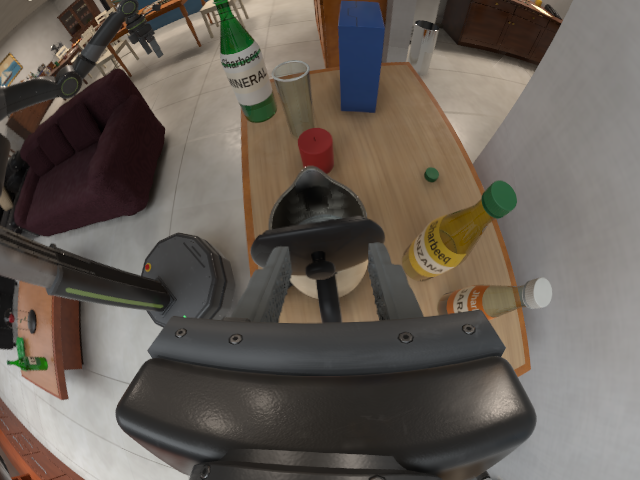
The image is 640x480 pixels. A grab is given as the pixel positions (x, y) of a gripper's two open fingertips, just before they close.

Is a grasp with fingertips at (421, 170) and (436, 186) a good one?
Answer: Yes

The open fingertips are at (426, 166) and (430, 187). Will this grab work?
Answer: Yes

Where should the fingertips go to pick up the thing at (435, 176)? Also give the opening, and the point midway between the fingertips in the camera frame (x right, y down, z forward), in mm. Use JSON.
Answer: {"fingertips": [[421, 170], [440, 183]], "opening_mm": 53, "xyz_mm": [248, -142, 516]}

